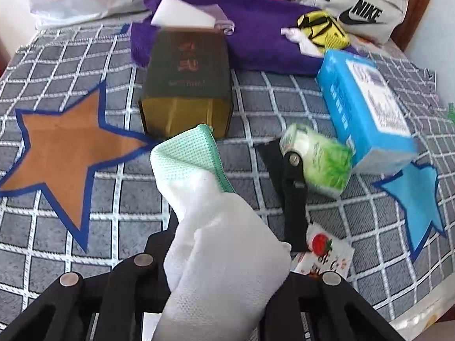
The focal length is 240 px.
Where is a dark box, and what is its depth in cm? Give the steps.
Pixel: (187, 87)
Edges: (142, 84), (230, 82)
Size in pixels = sqrt((230 - 142)^2 + (84 - 82)^2) = 88 px
Real size: about 7.6 cm
Distance = focal length * real size / size in pixels = 240 * 7.6 / 88 = 20.7 cm
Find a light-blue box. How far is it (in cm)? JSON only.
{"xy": [364, 107], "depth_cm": 21.0}
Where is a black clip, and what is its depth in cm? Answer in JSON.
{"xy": [293, 189], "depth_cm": 19.9}
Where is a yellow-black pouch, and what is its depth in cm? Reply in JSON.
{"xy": [320, 30], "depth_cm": 35.4}
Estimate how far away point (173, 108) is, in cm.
20.1
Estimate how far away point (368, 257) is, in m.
0.18
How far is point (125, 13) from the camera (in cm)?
38.0
